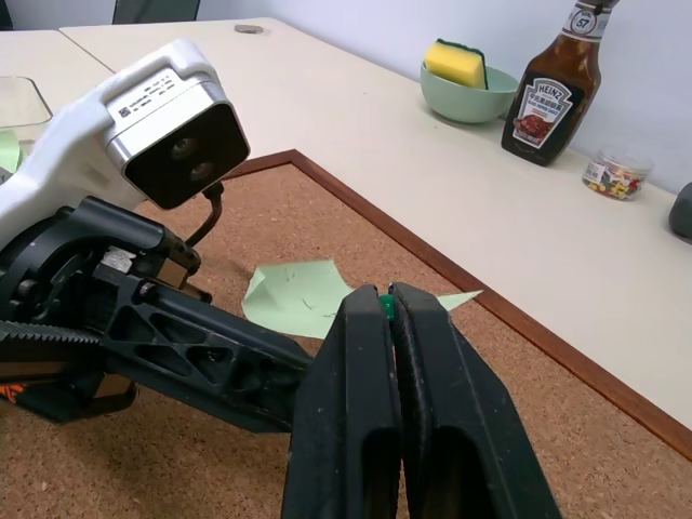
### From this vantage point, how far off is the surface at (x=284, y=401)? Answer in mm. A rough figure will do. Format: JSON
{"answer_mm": 115}

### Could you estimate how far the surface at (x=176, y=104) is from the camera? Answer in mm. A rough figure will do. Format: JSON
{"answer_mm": 129}

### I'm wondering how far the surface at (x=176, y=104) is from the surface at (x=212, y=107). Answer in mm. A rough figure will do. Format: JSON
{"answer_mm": 11}

